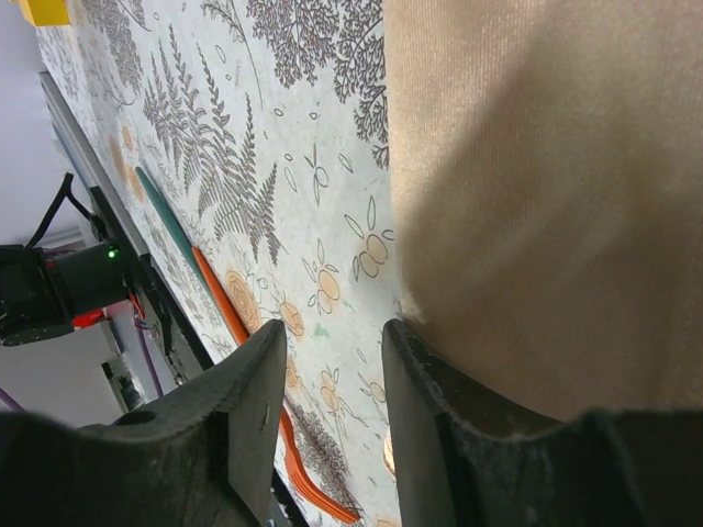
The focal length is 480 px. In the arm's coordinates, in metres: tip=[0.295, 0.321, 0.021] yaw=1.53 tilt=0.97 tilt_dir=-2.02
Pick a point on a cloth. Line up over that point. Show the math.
Cloth: pixel (594, 115)
Spot straight below the gripper: (373, 308)
Offset right in the picture ≈ 0.056 m
Offset up in the picture ≈ 0.073 m
Picture right, in the arm's axes = (cos(yaw), sin(yaw)) = (cos(1.53), sin(1.53)) = (0.041, 0.999)
Picture up, in the arm's axes = (-sin(yaw), cos(yaw)) = (-0.999, 0.041)
Move = offset right × picture right + offset up × picture up = 0.056 × (0.041, 0.999) + 0.073 × (-0.999, 0.041) = (-0.071, 0.059) m
Goal = tip + move = (0.295, 0.321) + (-0.071, 0.059) = (0.224, 0.380) m
Distance to move = √((-0.071)² + 0.059²) = 0.092 m
Lined up already (within 0.02 m)? 0.092 ≥ 0.02, so no
